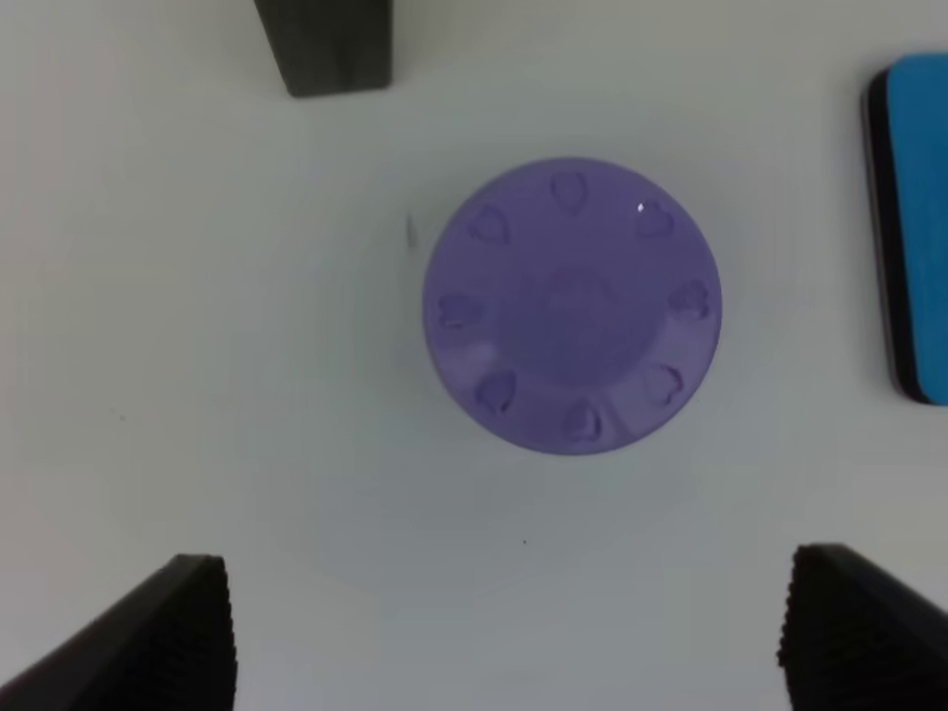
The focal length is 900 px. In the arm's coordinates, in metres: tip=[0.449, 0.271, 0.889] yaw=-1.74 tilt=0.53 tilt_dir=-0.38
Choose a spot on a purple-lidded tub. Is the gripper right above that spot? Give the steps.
Purple-lidded tub: pixel (571, 304)
Where the gripper would land: (433, 516)
Error right in the image ≈ 0.030 m
Error up in the image ≈ 0.055 m
Image right, in the arm's axes = (cos(yaw), sin(yaw)) = (cos(-1.74), sin(-1.74)) = (-0.168, -0.986)
Image up, in the arm's axes = (-sin(yaw), cos(yaw)) = (0.986, -0.168)
Move = error right × image right + error up × image up = 0.030 × (-0.168, -0.986) + 0.055 × (0.986, -0.168) = (0.049, -0.039) m
Goal = tip + move = (0.449, 0.271) + (0.049, -0.039) = (0.498, 0.232) m
Distance to move = √(0.049² + (-0.039)²) = 0.063 m
Lined up (within 0.02 m)? 0.063 ≥ 0.02, so no
